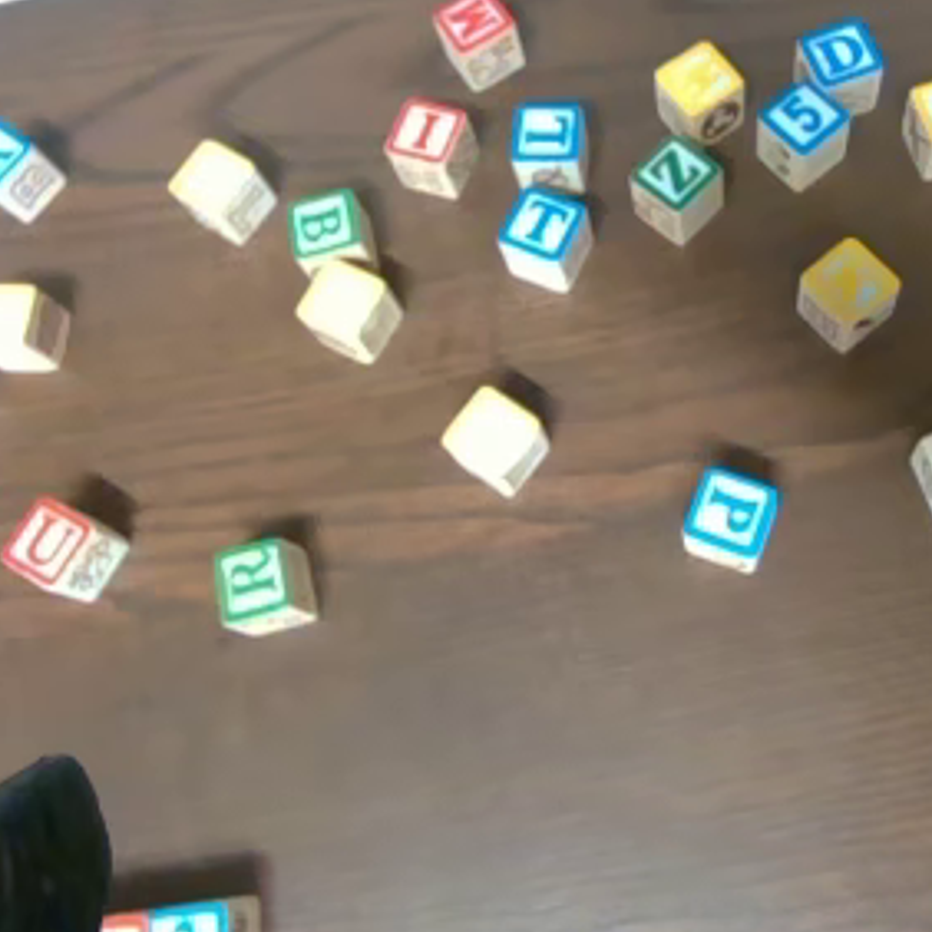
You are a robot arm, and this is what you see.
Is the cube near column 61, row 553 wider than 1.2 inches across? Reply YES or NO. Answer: YES
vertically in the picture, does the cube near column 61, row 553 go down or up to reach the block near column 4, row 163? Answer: up
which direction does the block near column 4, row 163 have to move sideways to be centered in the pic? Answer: right
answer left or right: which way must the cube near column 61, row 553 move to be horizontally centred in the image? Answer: right
